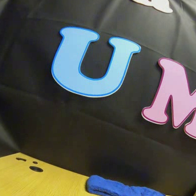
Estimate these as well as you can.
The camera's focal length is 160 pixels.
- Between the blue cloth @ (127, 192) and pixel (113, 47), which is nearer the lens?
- the blue cloth @ (127, 192)
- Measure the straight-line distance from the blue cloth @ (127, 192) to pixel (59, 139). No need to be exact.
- about 0.39 meters
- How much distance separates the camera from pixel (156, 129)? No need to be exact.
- about 0.69 meters
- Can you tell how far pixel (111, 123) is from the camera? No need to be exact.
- about 0.69 meters
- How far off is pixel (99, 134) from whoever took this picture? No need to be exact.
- about 0.68 meters
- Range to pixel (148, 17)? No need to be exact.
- about 0.78 meters
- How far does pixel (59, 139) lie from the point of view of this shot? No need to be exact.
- about 0.68 meters
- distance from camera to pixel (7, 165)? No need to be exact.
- about 0.48 meters
